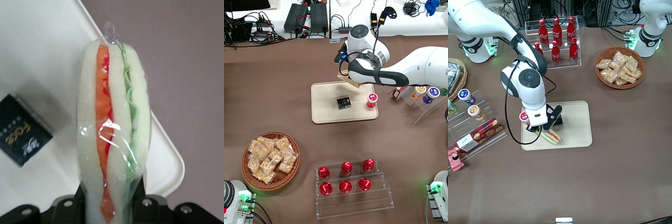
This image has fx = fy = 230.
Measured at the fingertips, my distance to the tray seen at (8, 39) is 23.4 cm.
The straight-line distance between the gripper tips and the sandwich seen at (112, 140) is 5.0 cm.
